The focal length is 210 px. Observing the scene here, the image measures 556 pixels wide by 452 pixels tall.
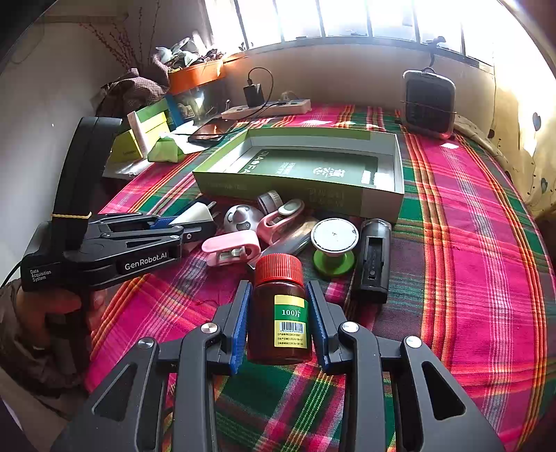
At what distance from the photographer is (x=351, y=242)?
5.53 inches

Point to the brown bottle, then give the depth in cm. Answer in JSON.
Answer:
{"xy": [279, 312], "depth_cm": 9.0}

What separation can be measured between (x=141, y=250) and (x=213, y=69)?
74.0cm

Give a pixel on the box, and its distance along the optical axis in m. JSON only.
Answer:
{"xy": [295, 184], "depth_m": 0.202}

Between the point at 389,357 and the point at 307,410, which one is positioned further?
the point at 307,410

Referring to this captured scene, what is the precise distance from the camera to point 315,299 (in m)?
0.10

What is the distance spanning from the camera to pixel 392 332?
0.12 m

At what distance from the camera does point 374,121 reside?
0.39 metres

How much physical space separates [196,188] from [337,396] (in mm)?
299

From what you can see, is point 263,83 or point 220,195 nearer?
point 220,195

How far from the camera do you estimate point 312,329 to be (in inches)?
3.51

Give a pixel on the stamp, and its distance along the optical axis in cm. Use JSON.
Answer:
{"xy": [334, 247], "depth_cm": 14.0}

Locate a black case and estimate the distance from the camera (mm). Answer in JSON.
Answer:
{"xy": [374, 260], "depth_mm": 139}

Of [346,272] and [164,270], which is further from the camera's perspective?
[164,270]

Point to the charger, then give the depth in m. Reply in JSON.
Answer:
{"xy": [195, 214], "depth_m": 0.200}

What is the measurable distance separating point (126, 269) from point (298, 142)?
297 mm

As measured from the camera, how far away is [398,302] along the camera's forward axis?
13.2cm

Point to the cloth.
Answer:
(468,243)

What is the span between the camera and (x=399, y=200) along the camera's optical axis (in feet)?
0.54

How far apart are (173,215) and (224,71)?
674 millimetres

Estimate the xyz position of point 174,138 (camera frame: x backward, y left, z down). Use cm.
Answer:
(-36.1, 20.3, -18.8)

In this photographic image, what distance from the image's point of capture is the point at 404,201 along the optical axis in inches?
7.96

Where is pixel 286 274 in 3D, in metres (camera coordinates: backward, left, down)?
(-0.105, -0.005, 0.020)
